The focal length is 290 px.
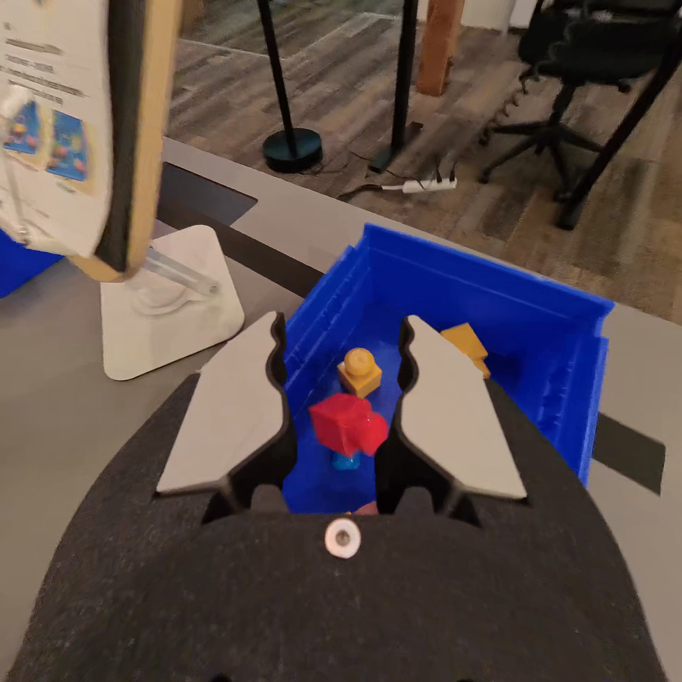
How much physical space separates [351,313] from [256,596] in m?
0.286

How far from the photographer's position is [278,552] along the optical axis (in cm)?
4.7

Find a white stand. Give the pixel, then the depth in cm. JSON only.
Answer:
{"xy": [166, 302], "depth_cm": 36.6}

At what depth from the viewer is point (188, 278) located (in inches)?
12.46

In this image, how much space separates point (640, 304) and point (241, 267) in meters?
1.541

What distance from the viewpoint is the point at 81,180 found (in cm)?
16.8

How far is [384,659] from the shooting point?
0.123 ft

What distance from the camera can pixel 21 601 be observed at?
0.763 feet

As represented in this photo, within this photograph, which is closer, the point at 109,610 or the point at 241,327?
the point at 109,610

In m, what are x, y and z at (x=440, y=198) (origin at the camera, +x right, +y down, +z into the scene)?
(0.538, -0.774, 1.550)

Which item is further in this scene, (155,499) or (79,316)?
(79,316)

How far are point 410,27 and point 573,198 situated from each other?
1.121 metres

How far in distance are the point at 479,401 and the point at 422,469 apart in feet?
0.094

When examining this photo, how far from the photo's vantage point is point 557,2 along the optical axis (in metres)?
1.286

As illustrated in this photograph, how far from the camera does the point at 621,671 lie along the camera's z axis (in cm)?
3.9

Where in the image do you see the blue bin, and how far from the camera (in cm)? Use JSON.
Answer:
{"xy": [517, 295], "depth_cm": 25.0}

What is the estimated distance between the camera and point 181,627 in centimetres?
4.0

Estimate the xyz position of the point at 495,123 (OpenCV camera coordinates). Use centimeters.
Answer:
(101.4, -142.9, 187.6)

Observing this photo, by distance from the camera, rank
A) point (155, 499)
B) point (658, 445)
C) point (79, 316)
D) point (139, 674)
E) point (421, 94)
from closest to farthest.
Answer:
point (139, 674) < point (155, 499) < point (658, 445) < point (79, 316) < point (421, 94)
